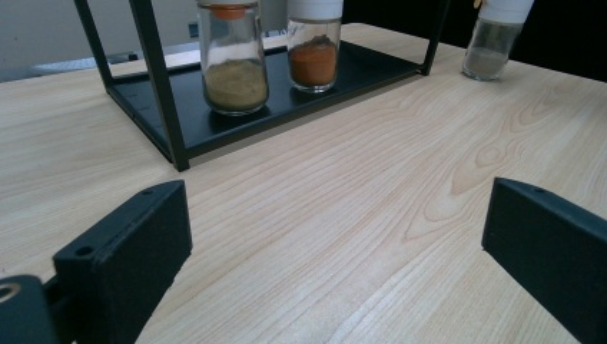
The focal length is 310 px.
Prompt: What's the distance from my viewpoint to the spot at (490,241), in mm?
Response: 96mm

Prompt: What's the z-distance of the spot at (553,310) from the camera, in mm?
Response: 76mm

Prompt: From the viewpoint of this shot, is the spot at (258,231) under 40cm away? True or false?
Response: True

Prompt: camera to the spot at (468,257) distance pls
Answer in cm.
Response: 19.7cm

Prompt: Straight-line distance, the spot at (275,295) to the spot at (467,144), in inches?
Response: 9.9in

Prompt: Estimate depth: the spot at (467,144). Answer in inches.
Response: 12.4in

